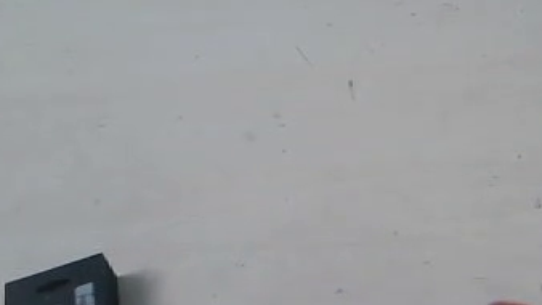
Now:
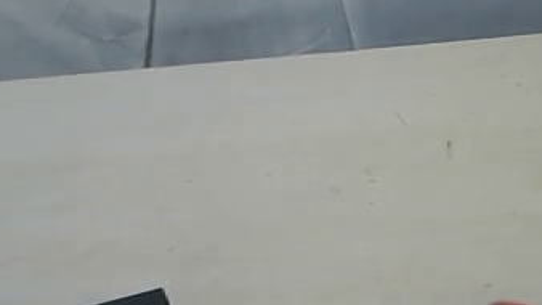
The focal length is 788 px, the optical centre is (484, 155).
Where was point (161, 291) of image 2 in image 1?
[101, 256]
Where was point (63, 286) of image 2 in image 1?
[0, 245]
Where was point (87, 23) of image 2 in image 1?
out of view
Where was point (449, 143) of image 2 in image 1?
[351, 82]
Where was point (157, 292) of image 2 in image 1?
[98, 258]
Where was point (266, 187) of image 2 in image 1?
[180, 132]
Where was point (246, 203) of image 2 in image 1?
[162, 150]
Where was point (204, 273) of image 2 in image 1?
[135, 228]
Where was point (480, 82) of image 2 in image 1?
[375, 11]
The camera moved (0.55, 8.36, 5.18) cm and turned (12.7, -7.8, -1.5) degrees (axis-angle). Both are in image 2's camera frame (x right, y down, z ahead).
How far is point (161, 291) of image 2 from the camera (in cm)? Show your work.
In image 1: (101, 256)
Lens distortion: small
Without the rotation = (101, 256) rotated by (-12.7, 7.8, 1.5) degrees = (206, 422)
Parallax in y = 422 - 291 = 131 px
Pixels from centre = 422 - 155 = 267 px
Depth = (focal length × move down - pixels from centre × move ahead) / parallax = (788 × 8.36 - 267 × 5.18) / 131 = (6587.68 - 1383.06) / 131 = 5204.62 / 131 = 39.7 cm
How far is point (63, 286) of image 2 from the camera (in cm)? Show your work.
In image 1: (0, 245)
Lens distortion: too large to triangulate
Depth ≈ 44.5 cm
